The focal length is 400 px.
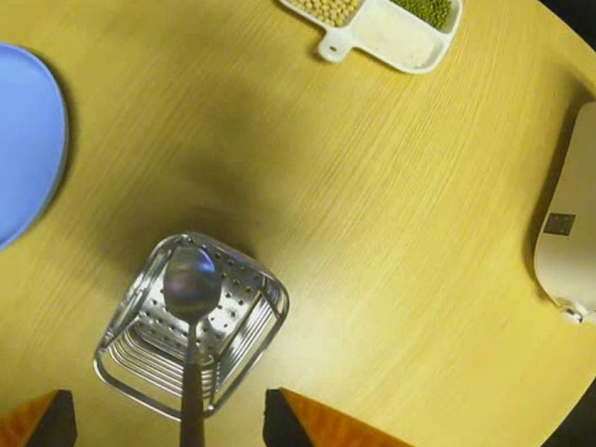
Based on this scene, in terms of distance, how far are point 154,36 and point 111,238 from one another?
19.4 cm

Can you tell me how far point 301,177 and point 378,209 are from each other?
0.223ft

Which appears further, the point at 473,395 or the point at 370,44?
the point at 473,395

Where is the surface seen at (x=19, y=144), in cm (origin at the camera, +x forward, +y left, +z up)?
(25.6, 21.3, 7.7)

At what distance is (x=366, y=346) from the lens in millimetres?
313

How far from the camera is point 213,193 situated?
11.41 inches

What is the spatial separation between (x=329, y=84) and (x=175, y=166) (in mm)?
146

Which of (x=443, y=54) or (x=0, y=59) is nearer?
(x=0, y=59)

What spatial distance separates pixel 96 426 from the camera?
0.888 ft

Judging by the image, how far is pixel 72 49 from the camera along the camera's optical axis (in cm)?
27.0

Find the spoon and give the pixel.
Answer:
(191, 367)

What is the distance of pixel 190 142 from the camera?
28.7 centimetres

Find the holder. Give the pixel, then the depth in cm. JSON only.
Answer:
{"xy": [240, 329], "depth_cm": 27.8}

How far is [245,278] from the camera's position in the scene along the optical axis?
280 millimetres

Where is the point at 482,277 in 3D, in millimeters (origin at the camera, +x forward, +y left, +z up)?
(340, -172, -51)

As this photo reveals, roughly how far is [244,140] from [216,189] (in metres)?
0.047

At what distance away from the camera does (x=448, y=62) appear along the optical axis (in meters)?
0.337

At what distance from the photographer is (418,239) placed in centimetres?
32.3
